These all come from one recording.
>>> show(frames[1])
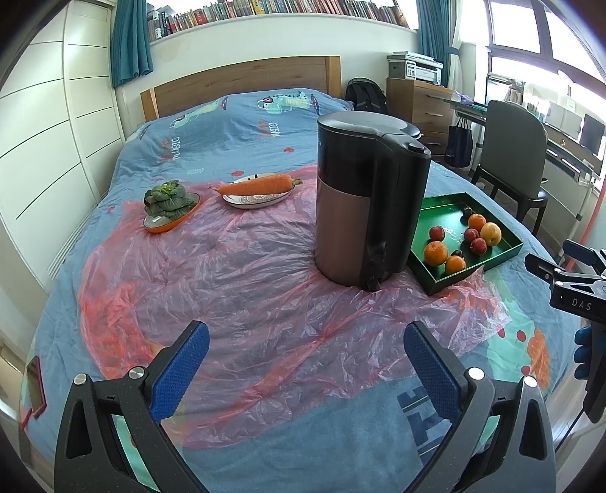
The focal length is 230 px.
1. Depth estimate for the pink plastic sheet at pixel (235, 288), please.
355 millimeters
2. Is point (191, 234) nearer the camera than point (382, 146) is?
no
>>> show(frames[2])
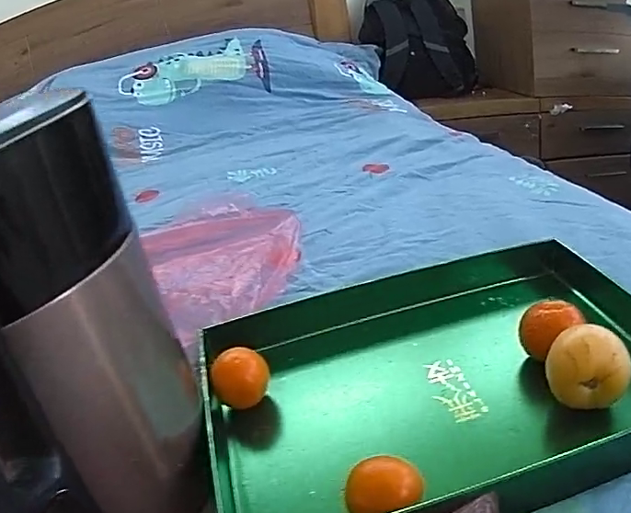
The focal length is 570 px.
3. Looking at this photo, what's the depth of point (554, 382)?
305 millimeters
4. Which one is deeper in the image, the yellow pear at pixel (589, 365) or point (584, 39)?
point (584, 39)
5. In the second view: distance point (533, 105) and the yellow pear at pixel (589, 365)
1544 millimeters
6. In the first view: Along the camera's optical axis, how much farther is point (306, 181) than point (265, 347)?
329 millimeters
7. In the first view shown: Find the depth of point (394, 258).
238 millimeters
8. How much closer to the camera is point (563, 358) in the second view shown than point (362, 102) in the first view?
1162 millimeters
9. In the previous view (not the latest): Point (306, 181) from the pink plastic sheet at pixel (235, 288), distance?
378 millimeters
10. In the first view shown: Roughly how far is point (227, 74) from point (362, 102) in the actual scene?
1045 millimeters
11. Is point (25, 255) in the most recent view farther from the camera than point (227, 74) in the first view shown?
no
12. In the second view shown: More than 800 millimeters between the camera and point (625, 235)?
no
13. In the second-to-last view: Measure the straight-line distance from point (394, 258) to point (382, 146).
117 millimeters
